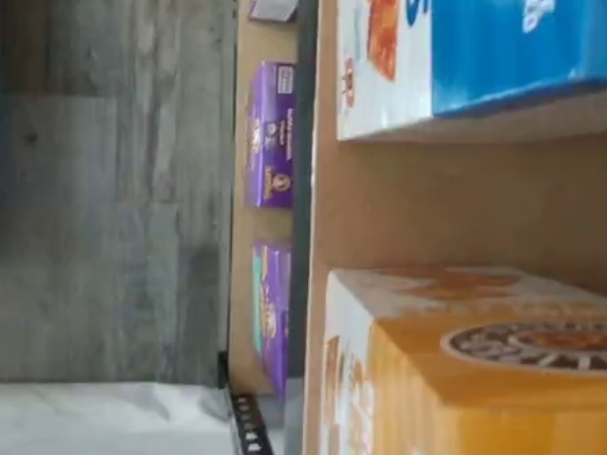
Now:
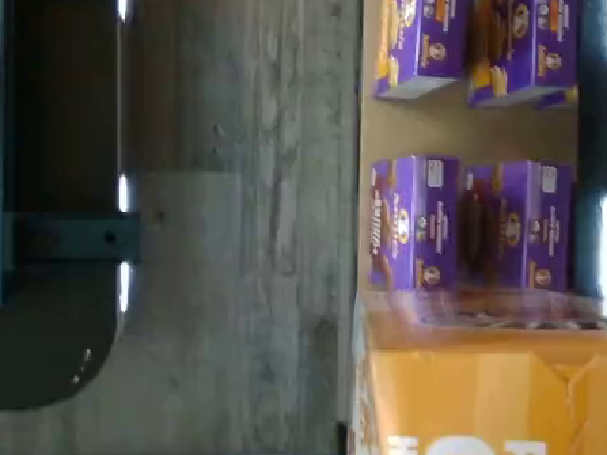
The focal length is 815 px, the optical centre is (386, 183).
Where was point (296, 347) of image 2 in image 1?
[175, 275]
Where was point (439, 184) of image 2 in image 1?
[289, 90]
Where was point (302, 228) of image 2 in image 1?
[181, 156]
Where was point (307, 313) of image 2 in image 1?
[187, 241]
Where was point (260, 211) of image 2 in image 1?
[136, 137]
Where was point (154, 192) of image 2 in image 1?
[23, 115]
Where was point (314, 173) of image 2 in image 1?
[194, 100]
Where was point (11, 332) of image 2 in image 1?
out of view
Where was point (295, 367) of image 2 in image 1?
[173, 296]
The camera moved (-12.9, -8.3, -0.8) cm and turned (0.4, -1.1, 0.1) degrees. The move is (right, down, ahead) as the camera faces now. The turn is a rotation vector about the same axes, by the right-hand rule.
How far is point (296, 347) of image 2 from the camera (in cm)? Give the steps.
Match in image 1: (175, 275)
Lens distortion: small
With the camera's turn undone = (175, 275) rotated by (-0.4, 1.1, -0.1) degrees = (192, 281)
Parallax in x = 192 - 296 = -104 px
Pixels from centre = 192 - 386 = -194 px
Depth = (focal length * move right - pixels from centre * move ahead) / parallax = (815 * (-12.9) - (-194) * (-0.8)) / (-104) = (-10513.5 - 155.2) / (-104) = -10668.7 / (-104) = 102.6 cm
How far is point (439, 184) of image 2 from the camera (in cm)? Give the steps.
Match in image 1: (289, 90)
Lens distortion: small
With the camera's turn undone = (289, 90) rotated by (-0.4, 1.1, -0.1) degrees = (305, 96)
Parallax in x = 305 - 439 = -134 px
Pixels from centre = 305 - 386 = -81 px
Depth = (focal length * move right - pixels from centre * move ahead) / parallax = (815 * (-12.9) - (-81) * (-0.8)) / (-134) = (-10513.5 - 64.8) / (-134) = -10578.3 / (-134) = 78.9 cm
